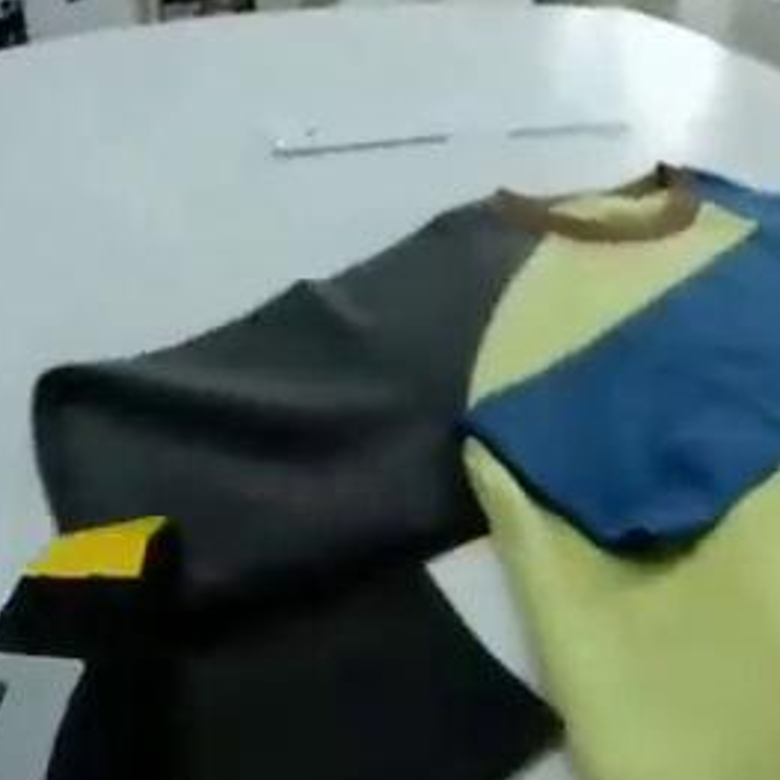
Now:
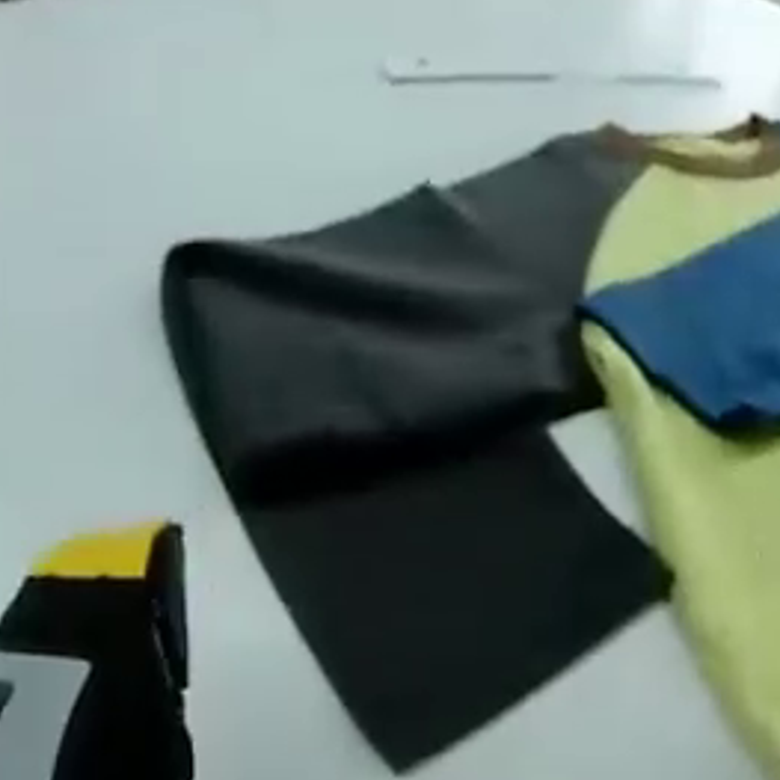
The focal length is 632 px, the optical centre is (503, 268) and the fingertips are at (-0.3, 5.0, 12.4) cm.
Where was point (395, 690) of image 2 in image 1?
out of view
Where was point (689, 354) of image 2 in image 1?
[581, 465]
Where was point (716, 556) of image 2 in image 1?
[613, 697]
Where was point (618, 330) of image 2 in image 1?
[501, 447]
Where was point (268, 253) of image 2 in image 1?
[138, 376]
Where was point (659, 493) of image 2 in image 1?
[549, 635]
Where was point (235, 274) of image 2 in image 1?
[105, 402]
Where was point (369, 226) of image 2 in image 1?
[242, 335]
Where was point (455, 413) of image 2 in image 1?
[326, 552]
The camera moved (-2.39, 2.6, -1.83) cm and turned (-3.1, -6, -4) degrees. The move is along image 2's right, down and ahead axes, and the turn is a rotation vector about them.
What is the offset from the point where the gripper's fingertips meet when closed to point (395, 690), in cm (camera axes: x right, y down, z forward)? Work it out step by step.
Same point in image 1: out of view, so can't triangulate
Estimated depth ≈ 12.5 cm
Right of the camera ≈ -2.6 cm
Down from the camera ≈ 10.1 cm
From the fingertips = (right, down, depth) − fingertips = (-2.6, 10.1, 12.5) − (-0.3, 5.0, 12.4) = (-2.3, 5.1, 0.1) cm
Between the fingers? no
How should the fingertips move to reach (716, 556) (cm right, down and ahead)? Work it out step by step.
Same point in image 1: (613, 697)
Lens distortion: too large to triangulate
Estimated depth ≈ 16.1 cm
Right of the camera ≈ 6.1 cm
Down from the camera ≈ 8.3 cm
From the fingertips = (right, down, depth) − fingertips = (6.1, 8.3, 16.1) − (-0.3, 5.0, 12.4) = (6.4, 3.3, 3.7) cm
Between the fingers? no
